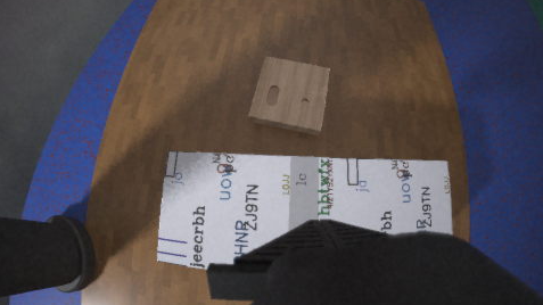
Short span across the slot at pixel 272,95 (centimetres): 1.0
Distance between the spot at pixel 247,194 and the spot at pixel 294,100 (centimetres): 11.9
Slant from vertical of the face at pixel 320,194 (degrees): 90
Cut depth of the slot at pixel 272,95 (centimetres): 0.5
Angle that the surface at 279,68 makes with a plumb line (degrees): 90
